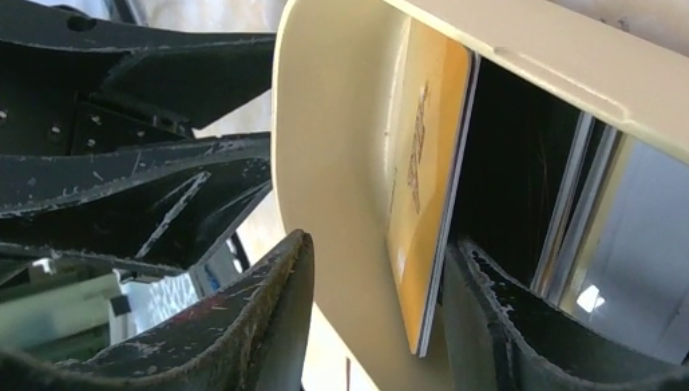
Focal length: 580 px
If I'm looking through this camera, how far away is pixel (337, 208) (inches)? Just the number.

7.2

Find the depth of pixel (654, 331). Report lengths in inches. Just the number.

4.6

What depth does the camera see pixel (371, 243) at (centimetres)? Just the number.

18.7

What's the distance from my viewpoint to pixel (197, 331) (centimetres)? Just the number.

8.5

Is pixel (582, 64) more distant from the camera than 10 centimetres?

No

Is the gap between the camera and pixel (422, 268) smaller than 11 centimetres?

No

